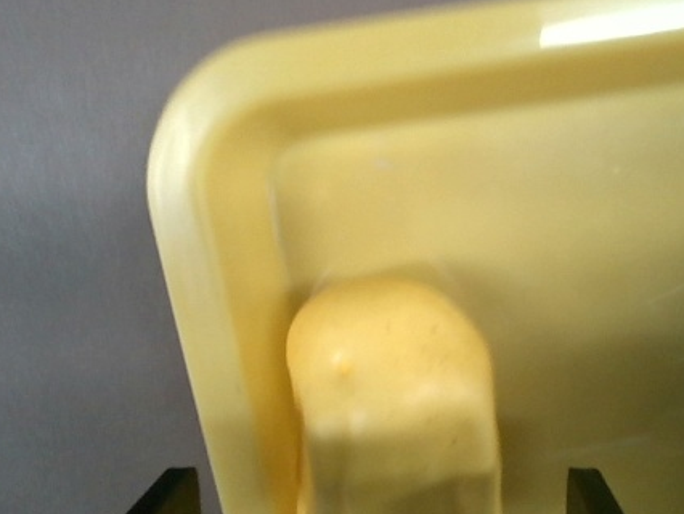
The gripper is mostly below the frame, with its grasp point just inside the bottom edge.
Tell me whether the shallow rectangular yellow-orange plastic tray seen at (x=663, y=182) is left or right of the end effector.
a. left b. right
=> b
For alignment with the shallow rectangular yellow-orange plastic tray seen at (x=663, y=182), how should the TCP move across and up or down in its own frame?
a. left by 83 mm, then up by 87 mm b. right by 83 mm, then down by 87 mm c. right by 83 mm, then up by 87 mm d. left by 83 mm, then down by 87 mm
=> c
